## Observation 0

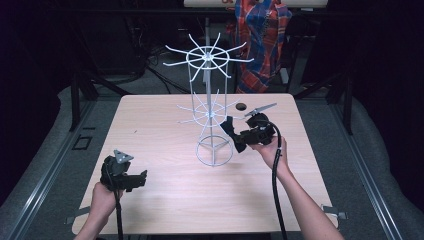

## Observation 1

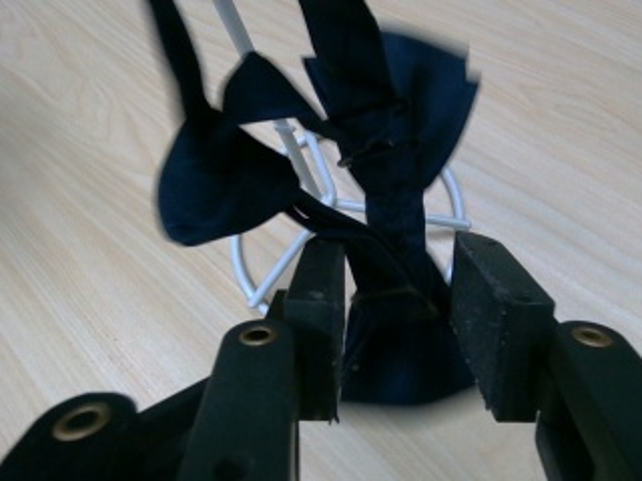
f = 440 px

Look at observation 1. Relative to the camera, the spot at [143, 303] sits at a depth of 26.5 cm.
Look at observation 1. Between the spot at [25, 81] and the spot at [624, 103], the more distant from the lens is the spot at [25, 81].
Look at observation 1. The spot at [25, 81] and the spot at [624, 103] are 44.6 cm apart.
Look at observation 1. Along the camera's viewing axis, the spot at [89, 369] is 25.6 cm out.
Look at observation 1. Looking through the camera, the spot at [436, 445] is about 19.6 cm away.
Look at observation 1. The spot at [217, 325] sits 24.7 cm from the camera.
